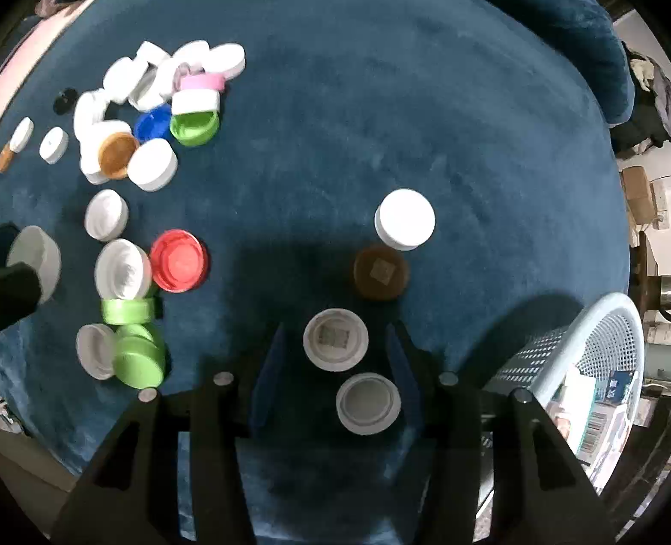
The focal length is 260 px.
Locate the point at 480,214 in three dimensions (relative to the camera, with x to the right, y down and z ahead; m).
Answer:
(0.085, -0.034, 0.135)

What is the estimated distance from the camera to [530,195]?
144 mm

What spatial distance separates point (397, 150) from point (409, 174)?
1.5cm

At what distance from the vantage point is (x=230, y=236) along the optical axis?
0.115 m

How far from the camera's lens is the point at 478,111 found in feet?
0.467

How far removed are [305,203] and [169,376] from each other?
110mm

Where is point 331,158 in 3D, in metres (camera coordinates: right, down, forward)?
(-0.002, -0.058, 0.125)

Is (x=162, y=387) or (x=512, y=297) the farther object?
(x=512, y=297)

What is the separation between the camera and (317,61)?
0.128 meters

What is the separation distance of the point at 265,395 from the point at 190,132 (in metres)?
0.128

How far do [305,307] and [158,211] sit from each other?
3.53 inches

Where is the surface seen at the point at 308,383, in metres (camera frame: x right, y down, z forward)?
(-0.012, 0.052, 0.115)

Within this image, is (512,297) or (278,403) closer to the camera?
(278,403)

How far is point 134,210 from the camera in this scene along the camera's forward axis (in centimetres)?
10.6

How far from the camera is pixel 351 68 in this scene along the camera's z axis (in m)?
0.130

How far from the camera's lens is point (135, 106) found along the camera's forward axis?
0.102m

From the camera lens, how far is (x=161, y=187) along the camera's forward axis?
0.360 ft

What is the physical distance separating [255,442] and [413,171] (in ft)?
0.537

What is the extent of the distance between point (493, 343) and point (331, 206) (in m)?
0.121

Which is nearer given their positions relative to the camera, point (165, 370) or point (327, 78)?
point (165, 370)

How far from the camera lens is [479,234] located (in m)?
0.134
